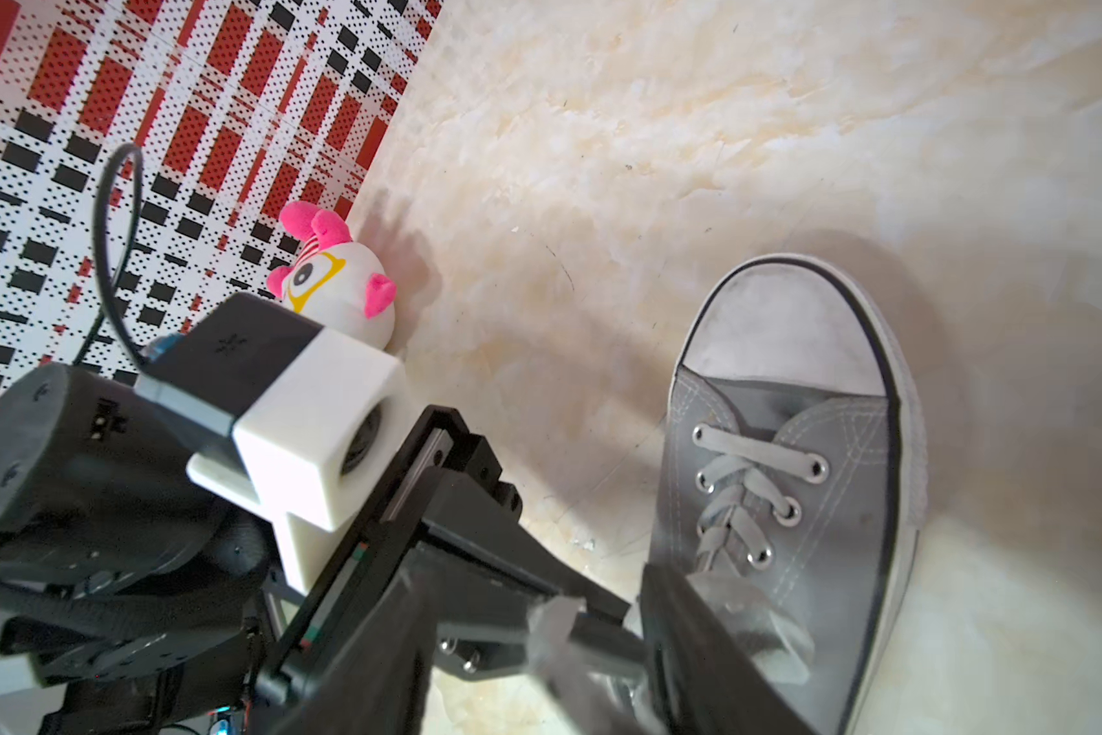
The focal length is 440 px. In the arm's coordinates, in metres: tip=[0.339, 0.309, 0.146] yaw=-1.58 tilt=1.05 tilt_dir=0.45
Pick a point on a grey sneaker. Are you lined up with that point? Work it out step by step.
Grey sneaker: pixel (794, 451)
Going straight down, the gripper lands at: (720, 586)
Gap right in the image ≈ 0.045 m
Gap up in the image ≈ 0.041 m
Image right, in the arm's axes = (cos(yaw), sin(yaw)) = (cos(-1.58), sin(-1.58)) = (-0.009, -1.000)
Image up, in the arm's axes = (-sin(yaw), cos(yaw)) = (1.000, -0.009)
Move = gap right * image right + gap up * image up = 0.045 * (-0.009, -1.000) + 0.041 * (1.000, -0.009) = (0.041, -0.045) m
New position = tip + move = (0.339, 0.309) + (0.041, -0.045) = (0.380, 0.264) m
Length of the move = sqrt(0.041^2 + (-0.045)^2) = 0.061 m
Lined up (within 0.02 m)? 0.061 >= 0.02, so no
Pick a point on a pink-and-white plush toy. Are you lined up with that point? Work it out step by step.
Pink-and-white plush toy: pixel (337, 287)
Going straight down, the gripper lands at: (720, 586)
Gap right in the image ≈ -0.257 m
Gap up in the image ≈ 0.204 m
Image right, in the arm's axes = (cos(yaw), sin(yaw)) = (cos(-1.58), sin(-1.58)) = (-0.009, -1.000)
Image up, in the arm's axes = (-sin(yaw), cos(yaw)) = (1.000, -0.009)
Move = gap right * image right + gap up * image up = -0.257 * (-0.009, -1.000) + 0.204 * (1.000, -0.009) = (0.206, 0.255) m
New position = tip + move = (0.339, 0.309) + (0.206, 0.255) = (0.545, 0.564) m
Length of the move = sqrt(0.206^2 + 0.255^2) = 0.328 m
Lined up (within 0.02 m)? 0.328 >= 0.02, so no
